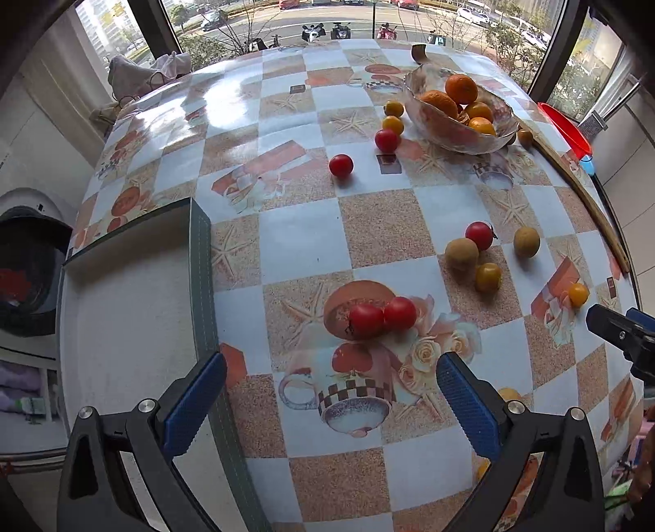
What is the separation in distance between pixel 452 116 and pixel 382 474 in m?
0.291

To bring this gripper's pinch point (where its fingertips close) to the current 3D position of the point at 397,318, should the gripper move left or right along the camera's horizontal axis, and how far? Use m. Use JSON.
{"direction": "right", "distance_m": 0.042}

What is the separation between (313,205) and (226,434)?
7.21 inches

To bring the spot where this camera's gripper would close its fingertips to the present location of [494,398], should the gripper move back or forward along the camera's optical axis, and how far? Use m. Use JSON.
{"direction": "back", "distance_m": 0.064}

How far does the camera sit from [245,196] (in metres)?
0.206

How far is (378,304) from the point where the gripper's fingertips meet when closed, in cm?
5.5

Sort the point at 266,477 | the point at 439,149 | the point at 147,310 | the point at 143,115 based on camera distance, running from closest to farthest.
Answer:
the point at 266,477 < the point at 147,310 < the point at 439,149 < the point at 143,115

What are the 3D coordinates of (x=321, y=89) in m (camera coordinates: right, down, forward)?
(-0.011, -0.239, 0.253)

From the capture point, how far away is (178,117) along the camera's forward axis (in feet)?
0.867

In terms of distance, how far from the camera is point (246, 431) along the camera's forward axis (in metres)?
0.149

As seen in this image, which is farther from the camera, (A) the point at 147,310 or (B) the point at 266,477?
(A) the point at 147,310

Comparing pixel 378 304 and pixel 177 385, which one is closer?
pixel 177 385

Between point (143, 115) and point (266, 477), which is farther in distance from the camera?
point (143, 115)

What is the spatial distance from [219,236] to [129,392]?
164 millimetres

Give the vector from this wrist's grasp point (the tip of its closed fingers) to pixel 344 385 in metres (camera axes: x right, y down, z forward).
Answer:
(0.010, 0.035, 0.026)

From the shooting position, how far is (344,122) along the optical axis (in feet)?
0.752

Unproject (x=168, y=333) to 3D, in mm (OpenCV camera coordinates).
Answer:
(-129, 43, 169)

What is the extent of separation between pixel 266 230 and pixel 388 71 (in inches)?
11.89

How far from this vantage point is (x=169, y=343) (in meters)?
0.166

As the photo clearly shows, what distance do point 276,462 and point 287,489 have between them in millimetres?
24

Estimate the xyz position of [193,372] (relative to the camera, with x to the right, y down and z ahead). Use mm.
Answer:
(-54, 37, 86)

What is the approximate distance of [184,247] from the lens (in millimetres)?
192

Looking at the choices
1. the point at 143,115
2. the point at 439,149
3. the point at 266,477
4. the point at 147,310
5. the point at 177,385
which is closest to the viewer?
the point at 177,385

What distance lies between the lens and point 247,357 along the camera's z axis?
0.165 meters

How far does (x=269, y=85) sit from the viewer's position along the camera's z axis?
0.265 metres

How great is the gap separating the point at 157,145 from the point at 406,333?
36.9cm

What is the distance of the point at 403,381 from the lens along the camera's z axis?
0.154m
